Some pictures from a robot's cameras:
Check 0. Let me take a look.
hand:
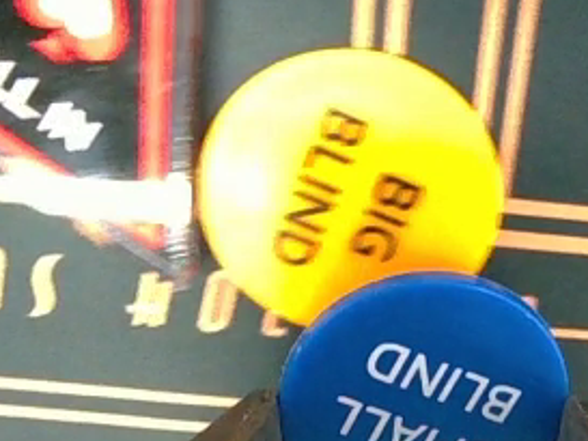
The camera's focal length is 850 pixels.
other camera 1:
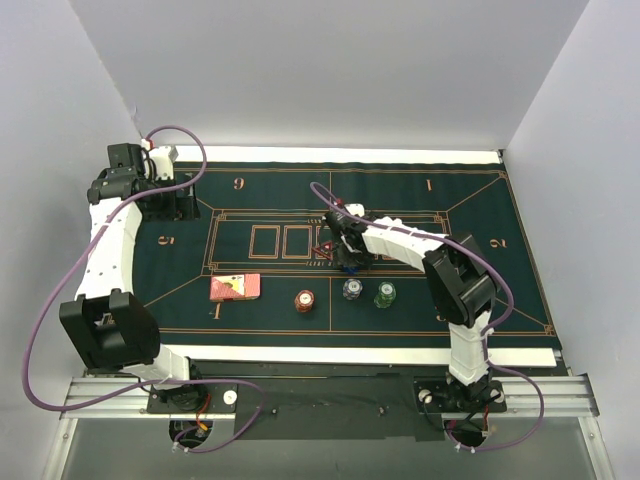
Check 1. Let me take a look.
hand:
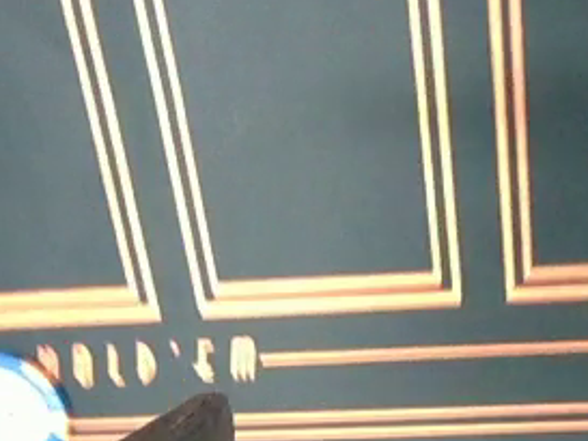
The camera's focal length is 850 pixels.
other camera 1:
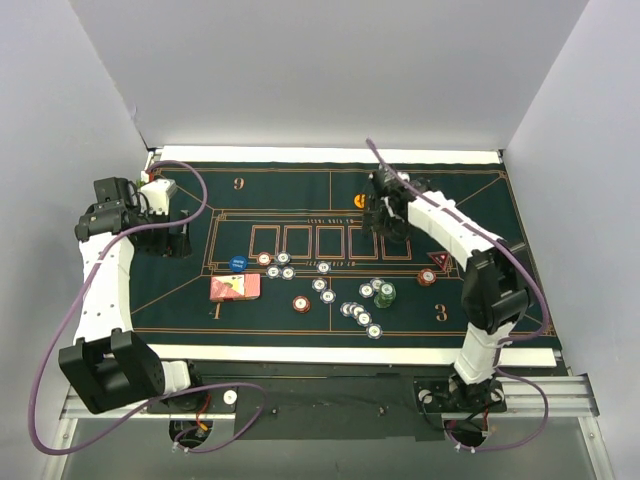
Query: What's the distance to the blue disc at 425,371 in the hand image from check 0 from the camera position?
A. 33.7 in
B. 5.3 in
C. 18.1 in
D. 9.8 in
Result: B
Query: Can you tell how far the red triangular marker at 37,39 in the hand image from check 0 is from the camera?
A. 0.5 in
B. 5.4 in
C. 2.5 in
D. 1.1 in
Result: B
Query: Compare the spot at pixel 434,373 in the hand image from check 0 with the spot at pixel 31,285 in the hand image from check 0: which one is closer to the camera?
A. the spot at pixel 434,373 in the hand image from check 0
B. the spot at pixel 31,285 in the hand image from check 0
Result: A
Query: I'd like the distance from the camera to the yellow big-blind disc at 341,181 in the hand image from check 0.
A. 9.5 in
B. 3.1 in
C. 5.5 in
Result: C
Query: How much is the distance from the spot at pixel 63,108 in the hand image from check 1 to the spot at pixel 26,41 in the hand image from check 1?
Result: 0.8 in
